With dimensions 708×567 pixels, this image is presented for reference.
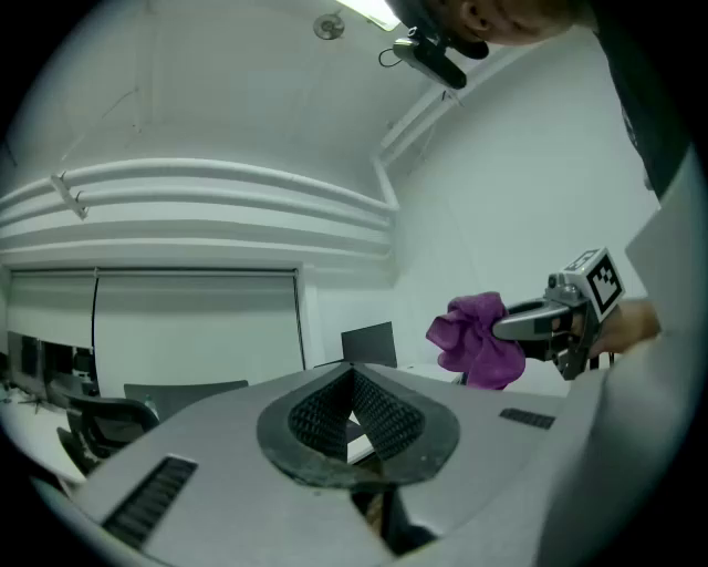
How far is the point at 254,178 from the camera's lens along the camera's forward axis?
2.336ft

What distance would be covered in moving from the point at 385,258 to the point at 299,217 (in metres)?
1.066

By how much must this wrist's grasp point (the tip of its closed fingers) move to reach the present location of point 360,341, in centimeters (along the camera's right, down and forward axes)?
(4.9, 36.6, 101.3)

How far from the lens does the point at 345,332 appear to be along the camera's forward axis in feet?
3.443

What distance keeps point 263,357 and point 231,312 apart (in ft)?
1.361

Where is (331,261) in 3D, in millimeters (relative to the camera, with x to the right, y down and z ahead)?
(-185, -178, 1483)

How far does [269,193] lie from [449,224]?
5.404 feet

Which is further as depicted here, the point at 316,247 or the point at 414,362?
the point at 414,362

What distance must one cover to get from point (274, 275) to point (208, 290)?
0.541 m

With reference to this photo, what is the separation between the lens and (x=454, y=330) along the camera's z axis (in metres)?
0.212

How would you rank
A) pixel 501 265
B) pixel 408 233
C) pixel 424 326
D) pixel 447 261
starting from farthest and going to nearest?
pixel 408 233 → pixel 424 326 → pixel 447 261 → pixel 501 265

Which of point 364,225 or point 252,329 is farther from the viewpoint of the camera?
point 364,225

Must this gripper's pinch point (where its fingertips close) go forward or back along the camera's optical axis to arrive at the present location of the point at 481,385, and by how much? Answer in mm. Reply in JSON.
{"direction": "forward", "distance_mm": 57}

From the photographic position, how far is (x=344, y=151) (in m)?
1.846

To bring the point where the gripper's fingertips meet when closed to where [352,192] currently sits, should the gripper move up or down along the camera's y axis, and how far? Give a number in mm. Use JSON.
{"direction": "up", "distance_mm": 639}

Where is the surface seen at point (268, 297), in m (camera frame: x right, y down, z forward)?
(-0.683, 0.129, 1.278)

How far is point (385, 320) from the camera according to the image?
1.626 metres

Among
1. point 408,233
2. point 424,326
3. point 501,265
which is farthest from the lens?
point 408,233

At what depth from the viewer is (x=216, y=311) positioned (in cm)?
102.8

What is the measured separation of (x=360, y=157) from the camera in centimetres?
198.5

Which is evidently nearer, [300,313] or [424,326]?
[300,313]

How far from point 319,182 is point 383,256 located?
1.197 metres

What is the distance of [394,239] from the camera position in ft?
6.257

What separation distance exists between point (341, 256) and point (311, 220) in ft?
1.399

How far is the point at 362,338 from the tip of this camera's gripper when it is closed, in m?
1.100

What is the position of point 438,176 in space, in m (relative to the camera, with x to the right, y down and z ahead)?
(0.908, -1.101, 1.464)

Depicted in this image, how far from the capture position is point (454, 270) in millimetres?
1365
